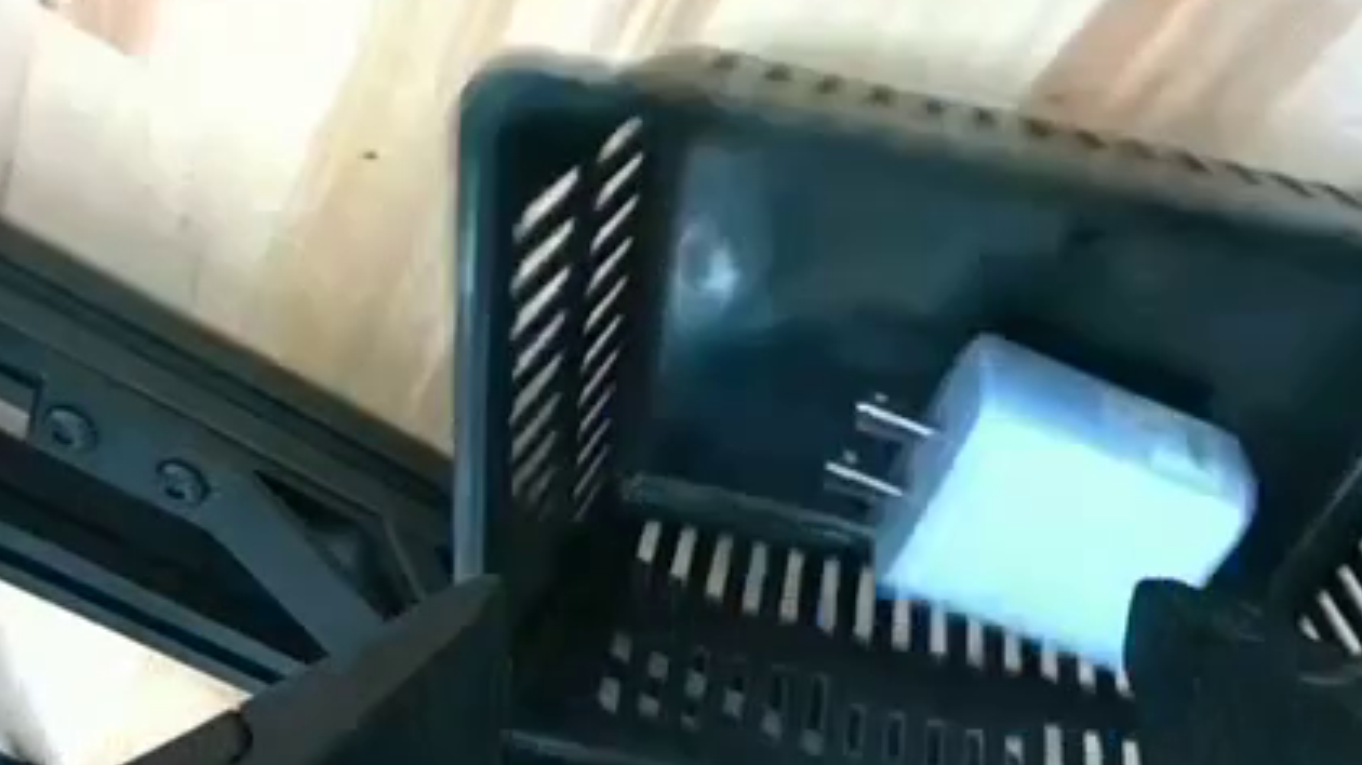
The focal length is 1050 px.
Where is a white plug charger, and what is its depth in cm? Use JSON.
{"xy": [1062, 497], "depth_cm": 15.2}
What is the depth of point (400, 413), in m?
0.191
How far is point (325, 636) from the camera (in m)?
0.186
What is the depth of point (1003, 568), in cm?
16.2
